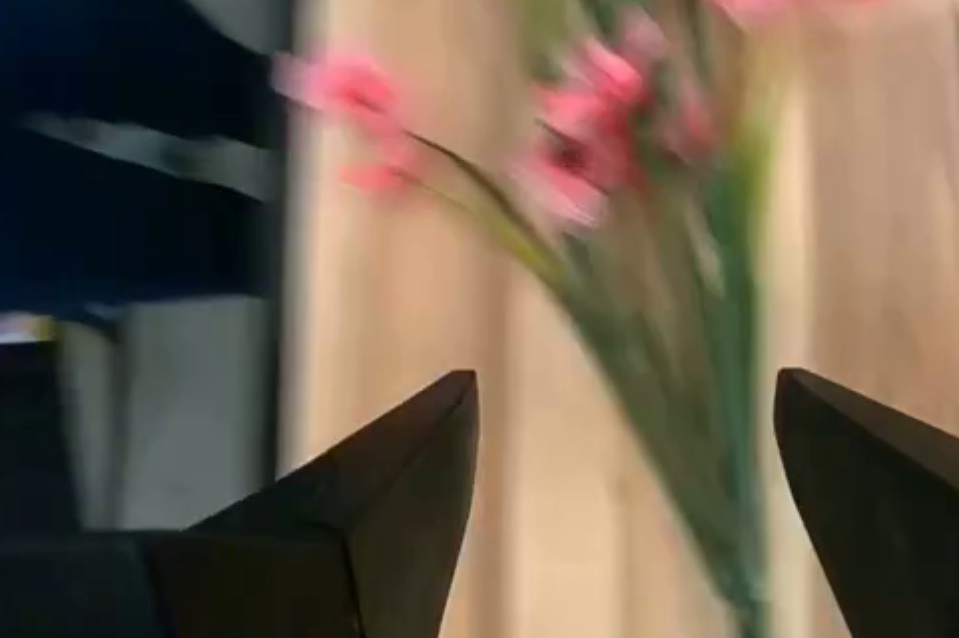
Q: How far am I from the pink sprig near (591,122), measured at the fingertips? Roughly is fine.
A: 11 cm
